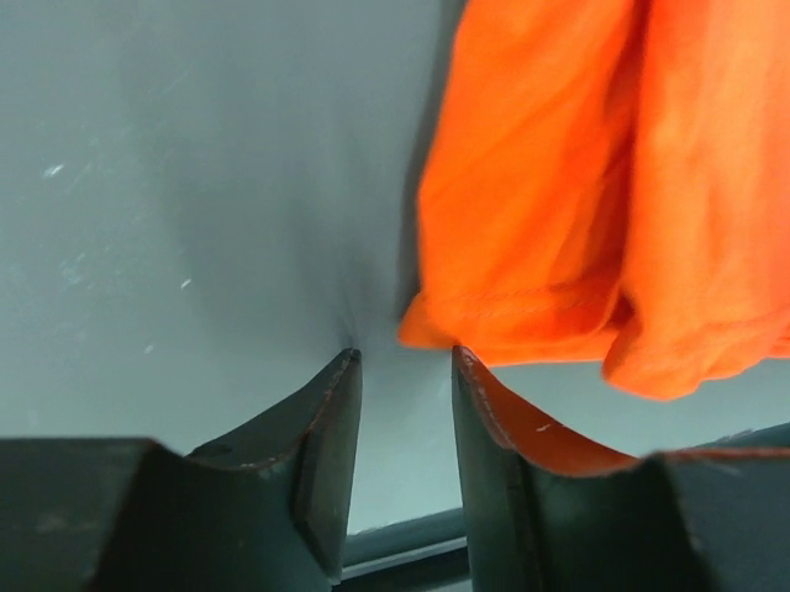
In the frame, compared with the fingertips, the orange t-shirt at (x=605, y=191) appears higher.
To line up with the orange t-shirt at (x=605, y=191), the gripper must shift right.
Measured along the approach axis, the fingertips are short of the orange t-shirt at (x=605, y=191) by 0.027 m.
